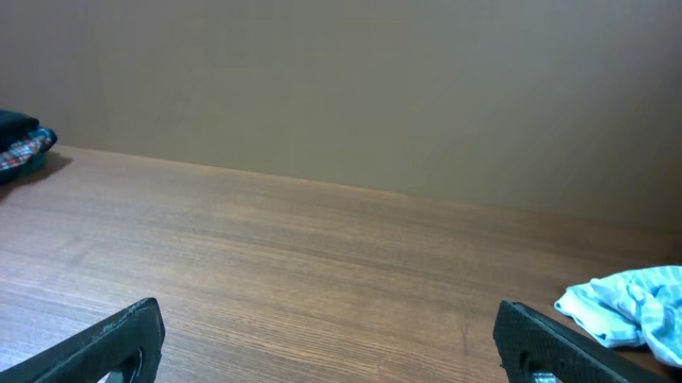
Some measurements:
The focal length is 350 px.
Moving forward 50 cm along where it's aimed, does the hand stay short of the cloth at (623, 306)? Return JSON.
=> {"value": false}
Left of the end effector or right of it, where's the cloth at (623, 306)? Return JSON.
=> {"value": "right"}
